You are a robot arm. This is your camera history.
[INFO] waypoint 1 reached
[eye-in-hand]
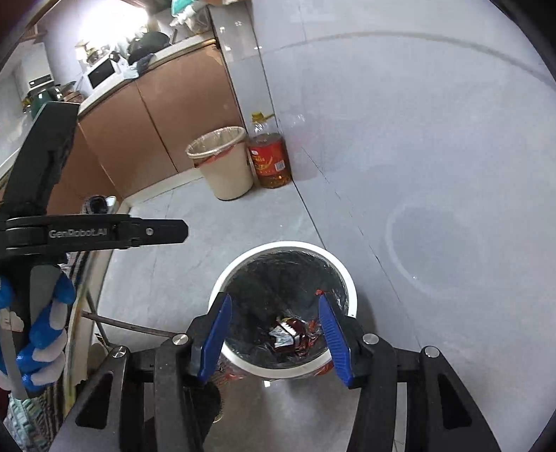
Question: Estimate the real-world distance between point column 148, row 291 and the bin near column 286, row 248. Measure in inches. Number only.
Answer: 25.8

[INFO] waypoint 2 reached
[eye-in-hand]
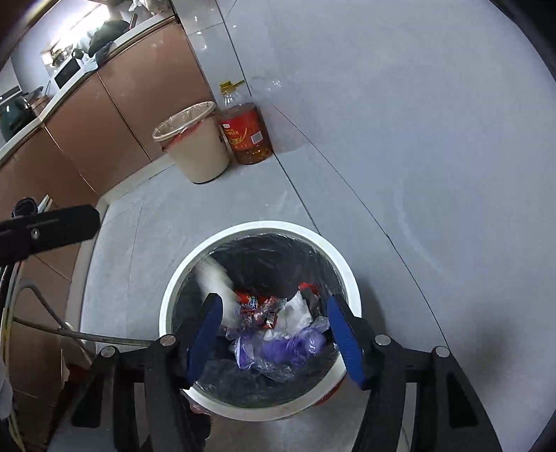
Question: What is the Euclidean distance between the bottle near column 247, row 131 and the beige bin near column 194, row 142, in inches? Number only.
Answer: 7.9

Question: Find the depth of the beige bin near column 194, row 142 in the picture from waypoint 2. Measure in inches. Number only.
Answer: 27.9

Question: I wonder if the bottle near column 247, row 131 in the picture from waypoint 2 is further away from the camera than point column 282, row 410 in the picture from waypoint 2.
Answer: yes

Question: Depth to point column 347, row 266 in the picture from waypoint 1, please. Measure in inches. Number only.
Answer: 19.9

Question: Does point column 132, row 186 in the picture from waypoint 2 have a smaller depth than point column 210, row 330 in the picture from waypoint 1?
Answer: no

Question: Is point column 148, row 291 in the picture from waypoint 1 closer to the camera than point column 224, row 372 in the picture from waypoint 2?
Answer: no

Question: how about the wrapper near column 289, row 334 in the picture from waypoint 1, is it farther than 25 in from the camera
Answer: no

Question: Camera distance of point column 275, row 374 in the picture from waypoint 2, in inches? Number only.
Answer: 10.1

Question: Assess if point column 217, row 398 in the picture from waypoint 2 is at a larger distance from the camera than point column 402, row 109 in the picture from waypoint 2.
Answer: yes

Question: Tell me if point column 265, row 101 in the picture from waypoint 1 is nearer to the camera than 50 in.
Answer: yes

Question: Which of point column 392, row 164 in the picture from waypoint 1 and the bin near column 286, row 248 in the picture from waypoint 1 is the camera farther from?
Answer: bin near column 286, row 248 in the picture from waypoint 1

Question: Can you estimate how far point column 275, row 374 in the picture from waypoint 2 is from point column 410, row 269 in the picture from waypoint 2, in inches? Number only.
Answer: 9.1

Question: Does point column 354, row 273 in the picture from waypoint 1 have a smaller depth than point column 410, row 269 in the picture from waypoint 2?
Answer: no

